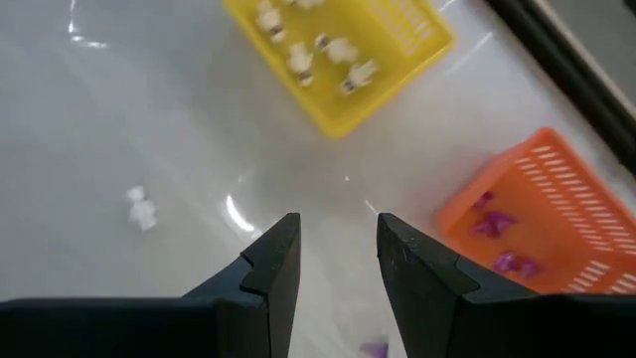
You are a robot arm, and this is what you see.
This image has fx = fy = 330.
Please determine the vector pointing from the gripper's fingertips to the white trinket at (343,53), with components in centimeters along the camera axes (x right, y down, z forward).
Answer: (1.1, -11.8, 15.2)
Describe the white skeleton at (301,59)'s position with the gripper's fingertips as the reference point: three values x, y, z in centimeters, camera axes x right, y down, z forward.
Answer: (-2.2, -11.3, 15.0)
